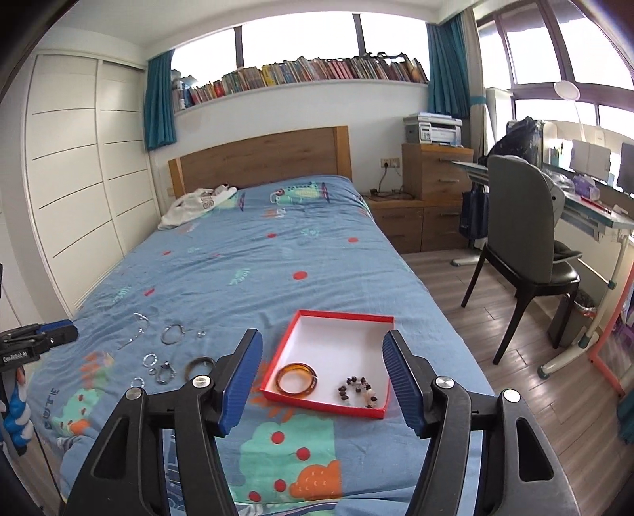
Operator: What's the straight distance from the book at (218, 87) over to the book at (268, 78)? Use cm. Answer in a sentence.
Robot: I'd say 44.9 centimeters.
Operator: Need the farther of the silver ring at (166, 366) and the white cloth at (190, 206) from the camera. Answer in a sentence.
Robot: It would be the white cloth.
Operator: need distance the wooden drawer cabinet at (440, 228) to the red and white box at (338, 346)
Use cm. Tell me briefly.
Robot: Close to 163.0 centimeters.
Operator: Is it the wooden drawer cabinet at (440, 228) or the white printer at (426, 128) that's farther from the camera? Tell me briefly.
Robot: Farther: the wooden drawer cabinet
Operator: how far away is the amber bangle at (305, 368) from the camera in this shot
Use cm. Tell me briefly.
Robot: Estimated at 42.0 centimeters.
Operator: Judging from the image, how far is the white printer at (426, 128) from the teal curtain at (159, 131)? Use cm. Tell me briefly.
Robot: 217.1 centimeters or so.
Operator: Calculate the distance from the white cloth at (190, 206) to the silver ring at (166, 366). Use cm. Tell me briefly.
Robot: Looks like 139.6 centimeters.
